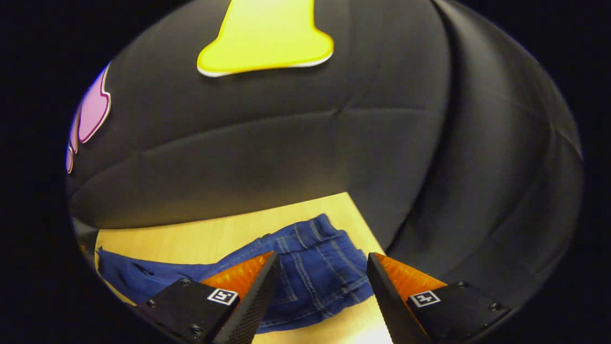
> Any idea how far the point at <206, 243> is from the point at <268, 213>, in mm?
Around 187 mm.
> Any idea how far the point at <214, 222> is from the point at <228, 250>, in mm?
Around 100 mm.
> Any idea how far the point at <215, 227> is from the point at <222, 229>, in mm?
Around 23 mm.
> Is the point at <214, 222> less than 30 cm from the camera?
No.
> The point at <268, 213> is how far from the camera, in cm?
Roughly 40.3 cm from the viewpoint.
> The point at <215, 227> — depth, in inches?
Depth: 15.1 in.
